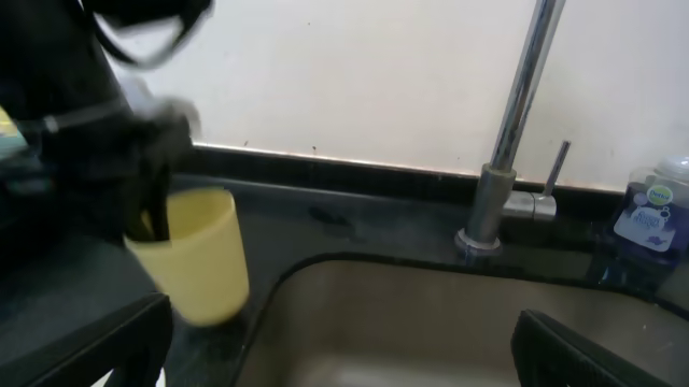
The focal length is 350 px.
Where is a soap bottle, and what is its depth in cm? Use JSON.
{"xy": [649, 227], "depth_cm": 43.1}
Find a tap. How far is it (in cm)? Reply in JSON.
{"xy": [498, 202], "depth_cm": 39.6}
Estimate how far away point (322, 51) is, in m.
0.46
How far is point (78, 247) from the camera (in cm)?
35.6
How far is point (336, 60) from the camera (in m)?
0.46
